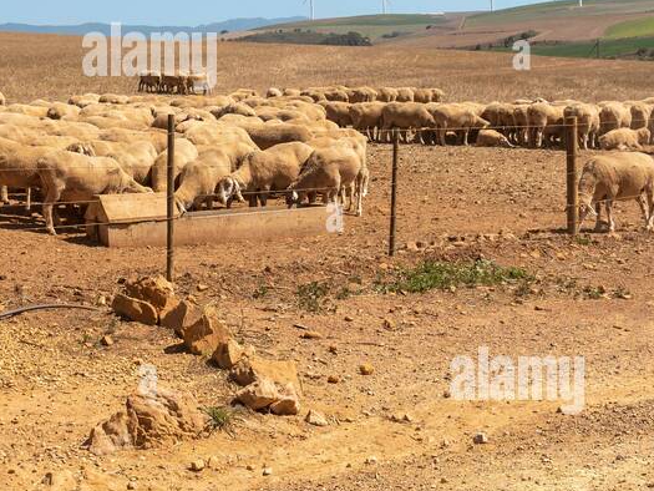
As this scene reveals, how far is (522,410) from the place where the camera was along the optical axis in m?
9.58

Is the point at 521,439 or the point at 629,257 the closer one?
the point at 521,439

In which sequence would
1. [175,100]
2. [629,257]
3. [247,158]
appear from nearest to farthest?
[629,257] < [247,158] < [175,100]

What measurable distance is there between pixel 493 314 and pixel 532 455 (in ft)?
15.1

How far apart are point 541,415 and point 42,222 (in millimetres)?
9322

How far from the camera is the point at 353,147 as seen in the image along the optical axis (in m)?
19.4

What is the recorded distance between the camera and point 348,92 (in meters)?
42.4

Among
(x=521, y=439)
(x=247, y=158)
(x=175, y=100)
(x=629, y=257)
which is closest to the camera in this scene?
(x=521, y=439)

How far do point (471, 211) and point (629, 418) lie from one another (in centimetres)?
1089

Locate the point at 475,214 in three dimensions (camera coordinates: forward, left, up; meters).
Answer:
(19.58, -2.64, 0.60)

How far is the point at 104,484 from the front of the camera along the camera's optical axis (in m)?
7.63

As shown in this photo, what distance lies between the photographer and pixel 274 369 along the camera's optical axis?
9875 millimetres

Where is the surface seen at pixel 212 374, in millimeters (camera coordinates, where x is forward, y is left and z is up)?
(9782, 1081, -1194)

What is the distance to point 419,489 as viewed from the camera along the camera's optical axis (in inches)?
298

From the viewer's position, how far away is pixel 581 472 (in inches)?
312

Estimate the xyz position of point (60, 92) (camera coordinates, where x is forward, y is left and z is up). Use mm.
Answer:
(52111, 13856, 7886)

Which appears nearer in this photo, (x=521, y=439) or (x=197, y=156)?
(x=521, y=439)

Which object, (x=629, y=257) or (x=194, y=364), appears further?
(x=629, y=257)

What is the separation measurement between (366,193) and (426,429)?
44.6ft

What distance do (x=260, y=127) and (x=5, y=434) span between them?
1614 cm

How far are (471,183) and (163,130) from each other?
691 centimetres

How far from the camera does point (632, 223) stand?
63.8ft

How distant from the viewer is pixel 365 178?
66.1 feet
